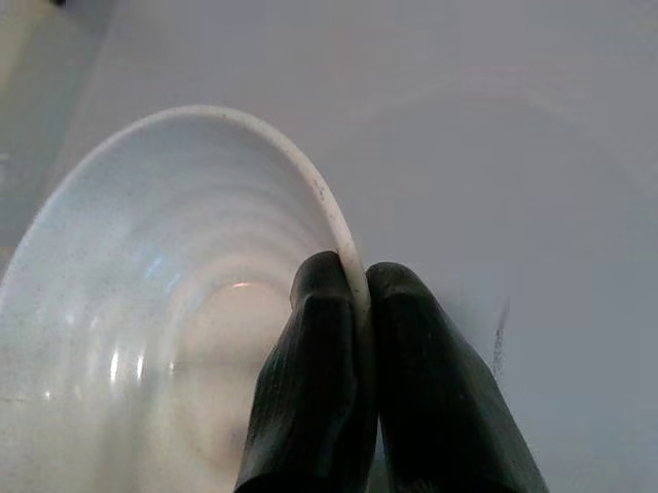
In this image, which is closer: the spot at pixel (521, 114) or the spot at pixel (55, 324)? Answer: Looks like the spot at pixel (521, 114).
Work out how far the spot at pixel (348, 280) is from the camera's viewpoint. A rough figure will do. Answer: The spot at pixel (348, 280) sits about 3 in away.
I'd like the distance from the camera to the spot at pixel (488, 247). A rough figure will do. Answer: It's about 5 in away.
Please tell me the depth of the spot at pixel (238, 276) as seen from the camera. A rough figure will do. Answer: I'd say 6 in.
Kindly provide the distance between the spot at pixel (238, 276) and the spot at pixel (521, 114). A rough figure will do. Answer: I get 4 in.
Check whether the distance from the camera to the spot at pixel (174, 355) is below 4 in. Answer: nope
What depth would a depth sensor at the camera report for the spot at pixel (97, 290)? A rough figure will do. Answer: Somewhere near 7 in.
